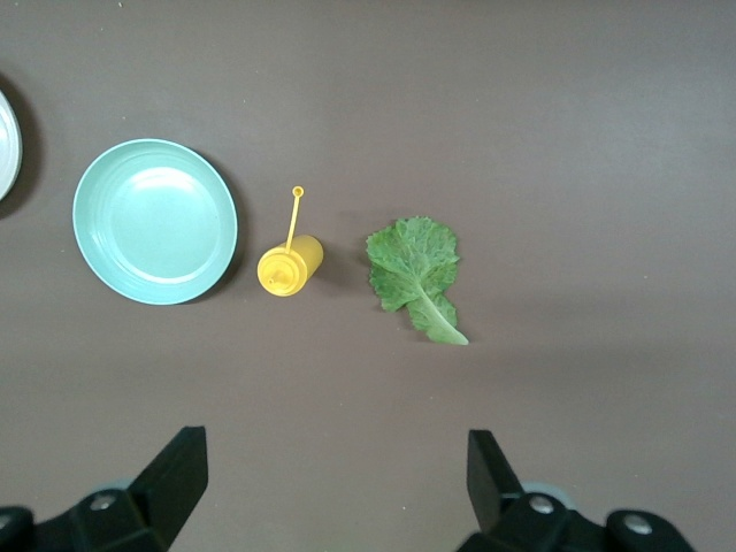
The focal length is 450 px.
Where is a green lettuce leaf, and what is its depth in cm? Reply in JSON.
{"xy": [412, 255], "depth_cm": 54.2}
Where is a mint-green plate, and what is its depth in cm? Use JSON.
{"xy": [154, 217], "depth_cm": 54.9}
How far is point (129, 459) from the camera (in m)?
0.615
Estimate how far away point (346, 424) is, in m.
0.601
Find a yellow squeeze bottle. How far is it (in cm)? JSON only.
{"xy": [288, 265], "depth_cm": 41.1}
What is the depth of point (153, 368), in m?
0.591
